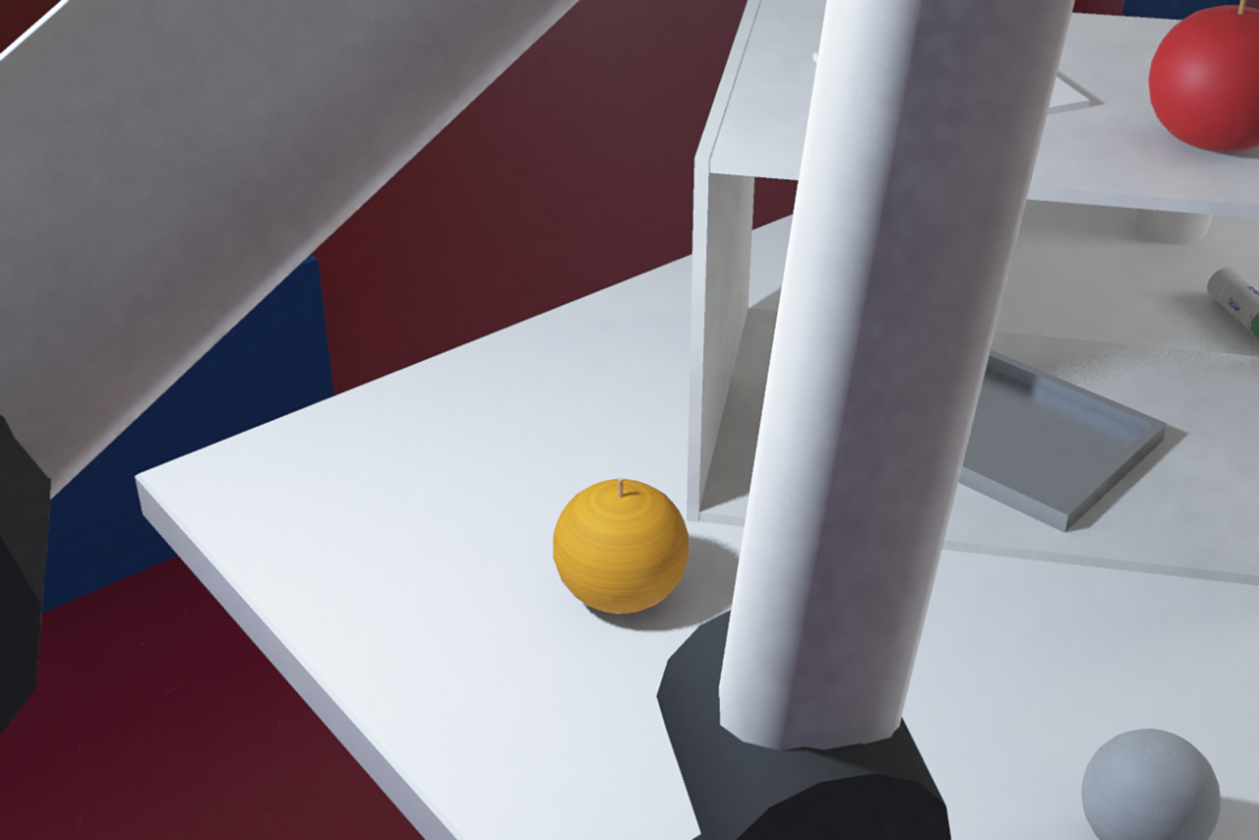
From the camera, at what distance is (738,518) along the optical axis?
0.876m

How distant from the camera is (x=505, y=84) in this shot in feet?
11.582

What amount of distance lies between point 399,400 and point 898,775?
0.498 metres

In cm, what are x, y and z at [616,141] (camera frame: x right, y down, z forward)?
(-2.6, -54.2, 331.4)

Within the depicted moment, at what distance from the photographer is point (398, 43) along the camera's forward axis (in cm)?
29.1

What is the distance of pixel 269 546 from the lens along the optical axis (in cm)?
86.6

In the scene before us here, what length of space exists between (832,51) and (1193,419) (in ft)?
1.909

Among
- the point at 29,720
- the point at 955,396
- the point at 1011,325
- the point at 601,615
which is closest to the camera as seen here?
the point at 955,396

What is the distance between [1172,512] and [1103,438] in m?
0.065

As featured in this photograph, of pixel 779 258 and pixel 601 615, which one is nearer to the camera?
pixel 601 615

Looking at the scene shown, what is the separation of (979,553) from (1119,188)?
0.210 m

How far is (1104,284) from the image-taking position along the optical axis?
1075 mm

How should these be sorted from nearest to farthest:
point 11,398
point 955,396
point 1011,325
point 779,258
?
1. point 11,398
2. point 955,396
3. point 1011,325
4. point 779,258

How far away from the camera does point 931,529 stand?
1.655 feet

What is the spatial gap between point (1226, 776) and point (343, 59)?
586 millimetres

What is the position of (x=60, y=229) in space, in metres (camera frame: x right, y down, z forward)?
(-0.091, -0.031, 0.273)

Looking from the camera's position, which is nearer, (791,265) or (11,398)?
(11,398)

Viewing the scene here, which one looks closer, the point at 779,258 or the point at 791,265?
the point at 791,265

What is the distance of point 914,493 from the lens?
48.9 centimetres

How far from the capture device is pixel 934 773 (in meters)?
0.740

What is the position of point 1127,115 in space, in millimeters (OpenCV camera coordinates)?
(233, -143, 799)

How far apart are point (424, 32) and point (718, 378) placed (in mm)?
620

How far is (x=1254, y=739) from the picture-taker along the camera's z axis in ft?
2.481
